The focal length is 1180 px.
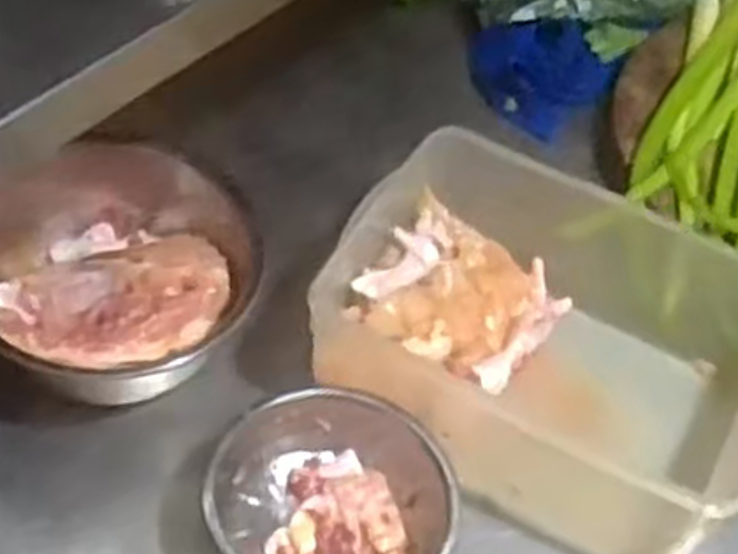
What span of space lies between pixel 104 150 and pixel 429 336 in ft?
1.056

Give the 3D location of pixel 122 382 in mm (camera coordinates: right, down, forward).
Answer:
(-174, 74, 815)

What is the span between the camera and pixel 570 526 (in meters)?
0.848

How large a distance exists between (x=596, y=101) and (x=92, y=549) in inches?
25.86

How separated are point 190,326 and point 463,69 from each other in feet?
1.491

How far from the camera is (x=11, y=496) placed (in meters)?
0.797

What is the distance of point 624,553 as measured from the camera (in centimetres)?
84.6

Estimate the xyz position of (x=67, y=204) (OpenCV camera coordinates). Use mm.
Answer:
(-252, -60, 974)

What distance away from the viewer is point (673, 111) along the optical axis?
1101mm

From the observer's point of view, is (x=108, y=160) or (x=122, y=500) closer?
(x=122, y=500)

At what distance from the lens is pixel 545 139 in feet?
3.757

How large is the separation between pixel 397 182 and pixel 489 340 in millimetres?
143

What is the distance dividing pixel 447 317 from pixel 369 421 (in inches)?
4.59

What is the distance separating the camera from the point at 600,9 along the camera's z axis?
1184mm

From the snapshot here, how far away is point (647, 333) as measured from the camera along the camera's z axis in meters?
0.987

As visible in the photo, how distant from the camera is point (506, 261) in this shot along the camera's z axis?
96.3 centimetres

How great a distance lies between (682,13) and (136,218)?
58.1 centimetres

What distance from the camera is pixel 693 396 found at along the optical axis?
3.039ft

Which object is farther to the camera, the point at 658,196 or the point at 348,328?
the point at 658,196

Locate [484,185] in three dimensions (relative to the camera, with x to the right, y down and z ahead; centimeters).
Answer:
(9.1, -7.2, 95.2)
